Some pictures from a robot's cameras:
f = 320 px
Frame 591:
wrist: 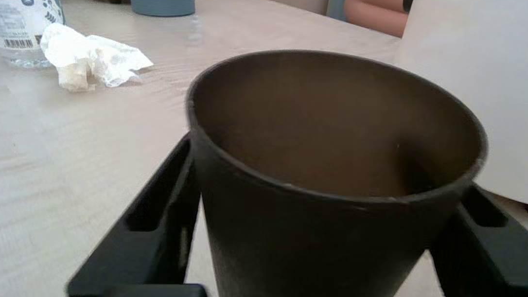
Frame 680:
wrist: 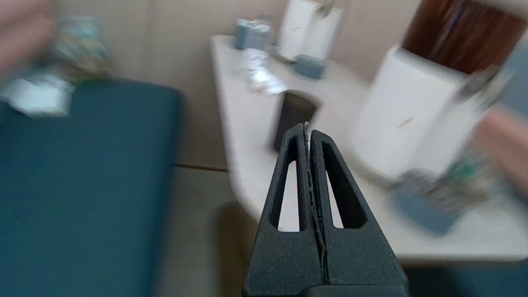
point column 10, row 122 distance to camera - 35.9 in
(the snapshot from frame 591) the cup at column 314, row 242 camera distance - 2.4 in
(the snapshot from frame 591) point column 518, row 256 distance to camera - 2.5 in
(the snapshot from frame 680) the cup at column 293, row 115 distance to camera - 22.1 in
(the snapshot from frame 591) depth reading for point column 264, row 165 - 4.6 in
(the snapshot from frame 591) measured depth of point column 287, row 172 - 4.8 in
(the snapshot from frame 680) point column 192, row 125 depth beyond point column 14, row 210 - 37.7 in
